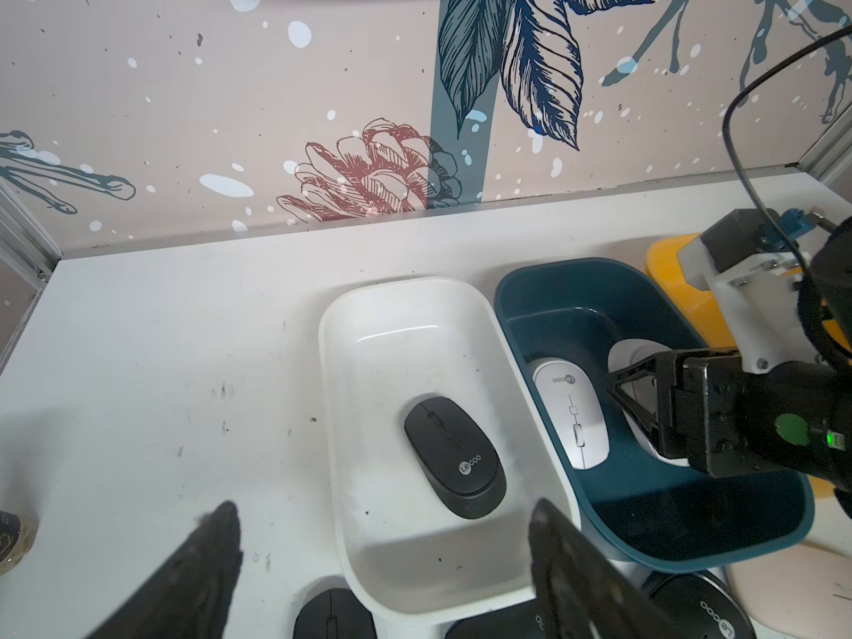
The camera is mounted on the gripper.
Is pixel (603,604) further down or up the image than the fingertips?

down

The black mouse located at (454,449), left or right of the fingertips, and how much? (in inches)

right: 2.3

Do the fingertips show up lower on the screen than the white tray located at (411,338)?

yes

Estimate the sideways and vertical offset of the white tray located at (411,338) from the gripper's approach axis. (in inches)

right: 1.3, down: 4.4

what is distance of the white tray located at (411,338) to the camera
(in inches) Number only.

15.4

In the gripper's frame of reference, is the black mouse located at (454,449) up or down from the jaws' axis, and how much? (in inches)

down: 5.5

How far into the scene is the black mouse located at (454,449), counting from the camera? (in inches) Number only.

11.6

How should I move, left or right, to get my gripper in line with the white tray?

right

